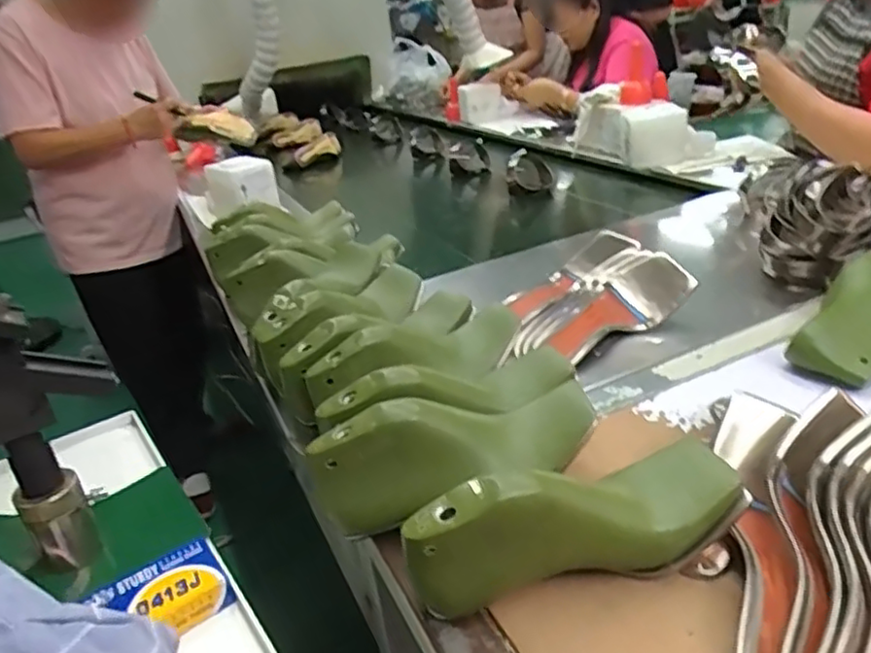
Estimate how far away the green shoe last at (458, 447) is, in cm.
50.8
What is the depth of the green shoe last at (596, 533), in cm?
44.3
